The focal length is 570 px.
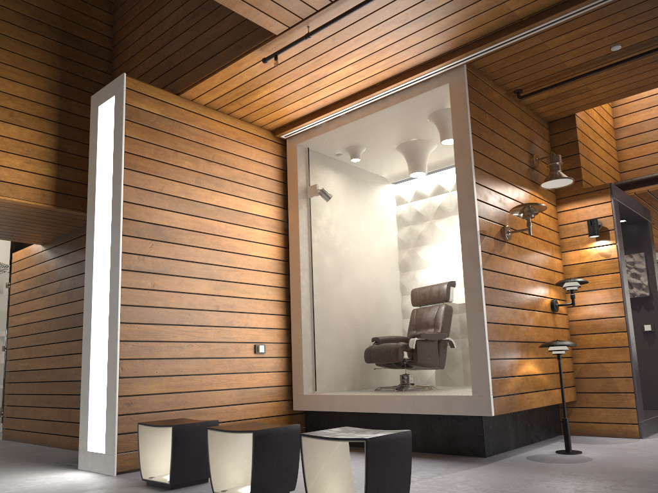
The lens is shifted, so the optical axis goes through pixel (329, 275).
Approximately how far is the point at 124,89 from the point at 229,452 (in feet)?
9.76

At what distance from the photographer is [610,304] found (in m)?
5.20

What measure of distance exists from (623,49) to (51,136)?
16.2 feet

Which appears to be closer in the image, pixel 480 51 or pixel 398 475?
pixel 398 475

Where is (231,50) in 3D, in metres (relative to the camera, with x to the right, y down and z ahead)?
(-0.76, -1.75, 4.42)

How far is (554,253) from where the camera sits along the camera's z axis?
5.40 m

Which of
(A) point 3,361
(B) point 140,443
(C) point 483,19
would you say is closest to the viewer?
(B) point 140,443

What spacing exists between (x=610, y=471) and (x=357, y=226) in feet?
11.5

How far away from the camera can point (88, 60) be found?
561cm

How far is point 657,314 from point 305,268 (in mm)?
3798

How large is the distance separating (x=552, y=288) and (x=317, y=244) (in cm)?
226

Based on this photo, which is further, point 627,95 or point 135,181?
point 627,95

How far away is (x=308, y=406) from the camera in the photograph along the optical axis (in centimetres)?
522

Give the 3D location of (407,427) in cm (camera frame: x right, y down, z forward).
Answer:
(65, 126, 472)

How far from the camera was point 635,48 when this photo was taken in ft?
14.5

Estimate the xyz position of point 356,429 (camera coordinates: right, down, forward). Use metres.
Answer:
(0.14, 0.79, 2.91)

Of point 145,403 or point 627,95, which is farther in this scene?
point 627,95

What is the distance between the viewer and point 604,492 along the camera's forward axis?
3.02 m

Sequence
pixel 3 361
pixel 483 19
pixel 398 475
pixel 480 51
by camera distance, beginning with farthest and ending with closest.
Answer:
pixel 3 361
pixel 480 51
pixel 483 19
pixel 398 475

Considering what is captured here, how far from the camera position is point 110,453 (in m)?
4.10

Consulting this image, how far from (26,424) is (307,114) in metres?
4.59

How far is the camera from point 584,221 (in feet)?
17.8

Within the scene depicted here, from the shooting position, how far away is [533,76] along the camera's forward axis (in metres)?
4.78
